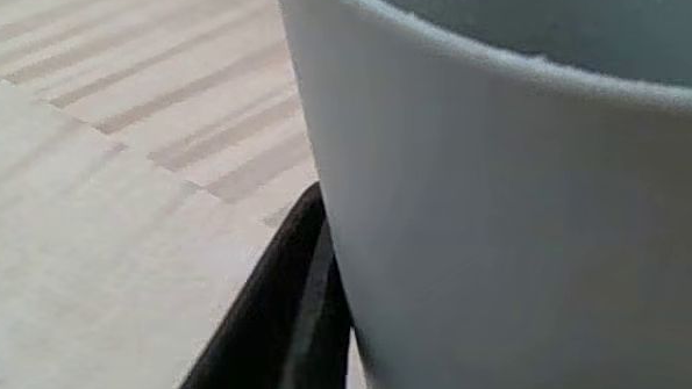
[INFO] camera depth of the cup at (x=627, y=242): 6.3 cm
[INFO] point (x=359, y=52) distance from lens: 6.6 cm
[INFO] depth reading for point (x=636, y=388): 8.1 cm
